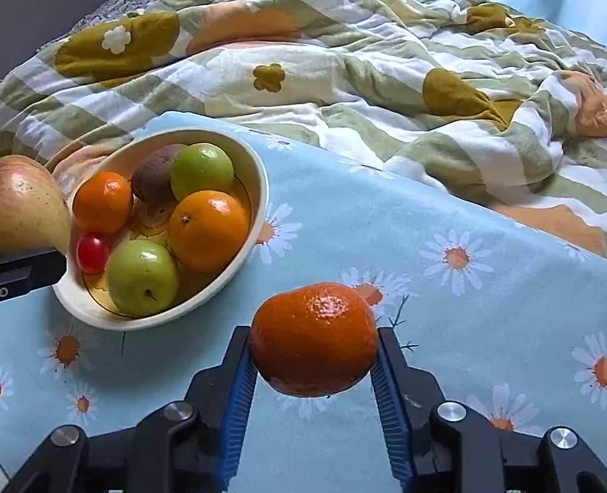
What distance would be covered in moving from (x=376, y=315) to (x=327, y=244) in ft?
0.221

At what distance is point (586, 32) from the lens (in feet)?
3.016

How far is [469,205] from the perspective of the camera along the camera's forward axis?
30.0cm

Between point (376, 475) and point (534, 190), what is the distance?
0.498 meters

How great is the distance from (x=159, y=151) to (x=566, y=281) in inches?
13.90

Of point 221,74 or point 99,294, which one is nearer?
point 99,294

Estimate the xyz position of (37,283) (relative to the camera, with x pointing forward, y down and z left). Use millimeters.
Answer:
(149, 17, 126)

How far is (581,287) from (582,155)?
48.4 cm

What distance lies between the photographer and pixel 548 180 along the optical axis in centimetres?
52.8

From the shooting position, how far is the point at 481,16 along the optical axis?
0.803 meters

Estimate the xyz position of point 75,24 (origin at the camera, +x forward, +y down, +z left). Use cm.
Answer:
(97.1, -75.0, 77.8)

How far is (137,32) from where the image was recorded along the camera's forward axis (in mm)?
753

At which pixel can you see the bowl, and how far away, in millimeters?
(258, 185), 287 millimeters

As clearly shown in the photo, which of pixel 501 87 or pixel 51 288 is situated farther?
pixel 501 87

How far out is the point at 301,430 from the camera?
21.8 centimetres

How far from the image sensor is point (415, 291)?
0.260 m

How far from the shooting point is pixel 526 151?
0.473 meters

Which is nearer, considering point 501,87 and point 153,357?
point 153,357
